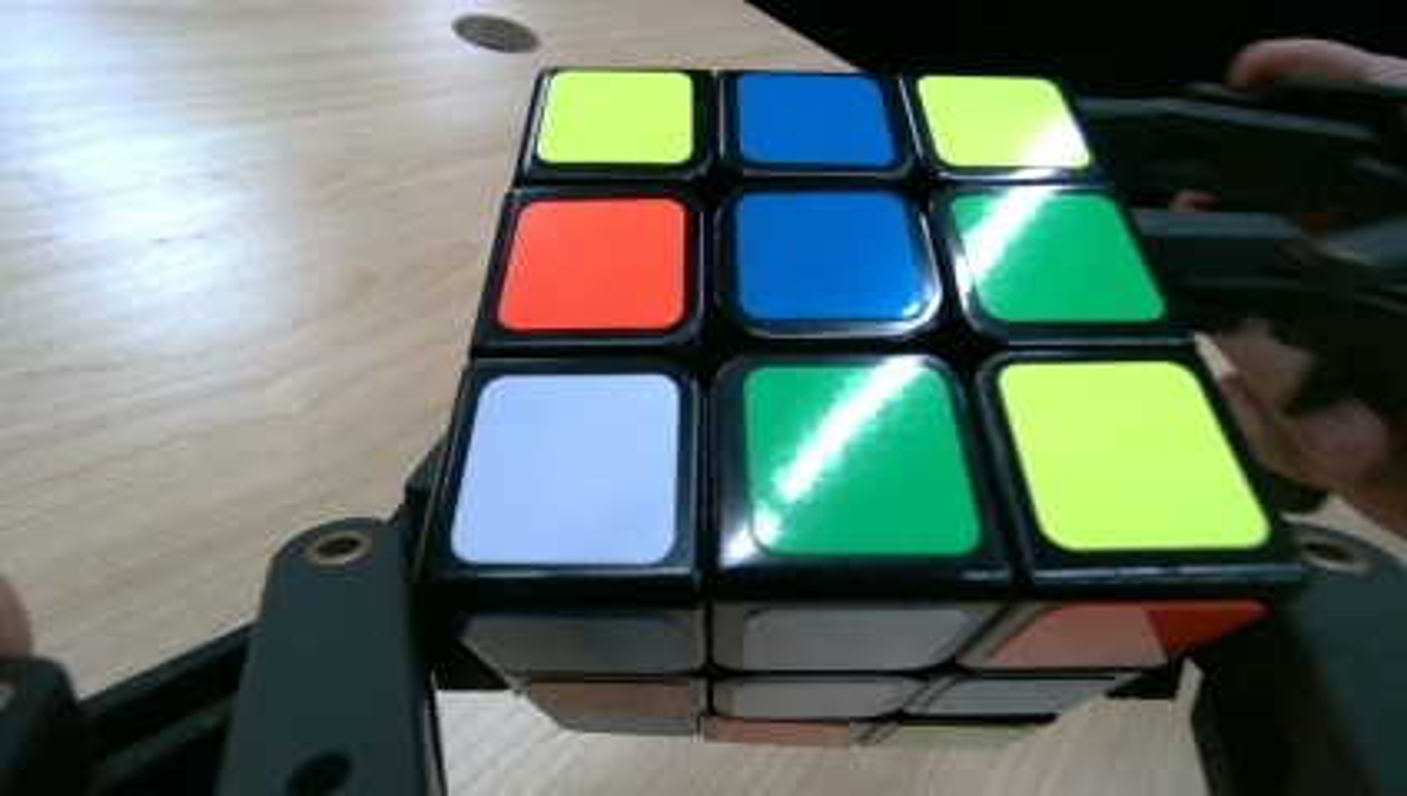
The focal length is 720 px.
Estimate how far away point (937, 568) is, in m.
0.058
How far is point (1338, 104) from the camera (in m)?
0.176
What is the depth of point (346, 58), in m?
0.355
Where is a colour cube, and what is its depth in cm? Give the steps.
Pixel: (847, 505)
Endpoints: (459, 400), (1226, 418)
Size in pixels = √((1226 − 459)² + (418 − 400)²) = 767 px
Actual size ≈ 7.0 cm
Depth = focal length × actual size / size in pixels = 720 × 7.0 / 767 = 6.6 cm
